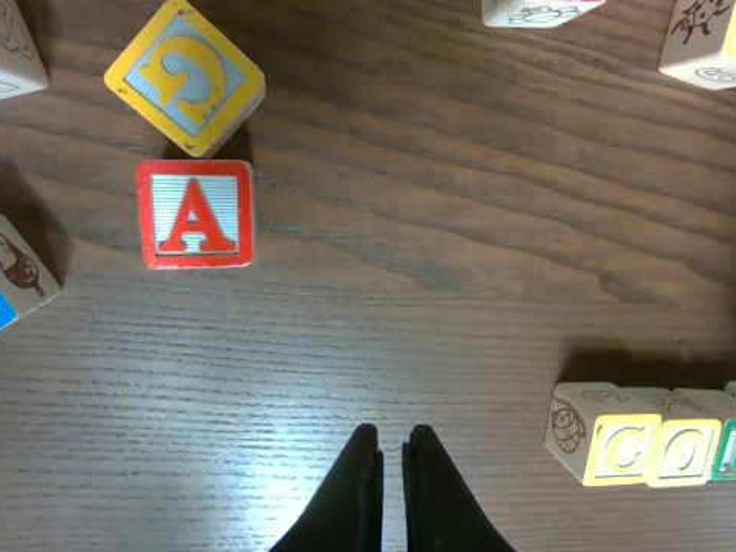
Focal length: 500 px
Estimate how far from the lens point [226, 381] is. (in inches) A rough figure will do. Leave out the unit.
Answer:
7
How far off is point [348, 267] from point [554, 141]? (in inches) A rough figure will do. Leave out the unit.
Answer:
4
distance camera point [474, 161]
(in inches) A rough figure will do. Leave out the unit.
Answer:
7
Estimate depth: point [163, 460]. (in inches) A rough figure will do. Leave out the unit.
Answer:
7
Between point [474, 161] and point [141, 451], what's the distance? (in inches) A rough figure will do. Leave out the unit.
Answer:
6
